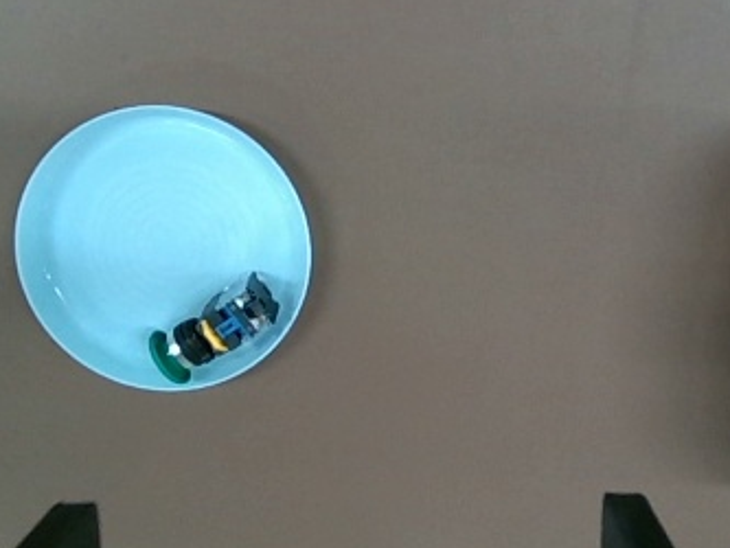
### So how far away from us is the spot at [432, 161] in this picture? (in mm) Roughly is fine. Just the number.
536

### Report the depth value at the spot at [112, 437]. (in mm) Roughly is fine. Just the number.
598

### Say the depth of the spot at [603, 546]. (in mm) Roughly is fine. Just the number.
150

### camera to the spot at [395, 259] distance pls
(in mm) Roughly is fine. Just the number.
555

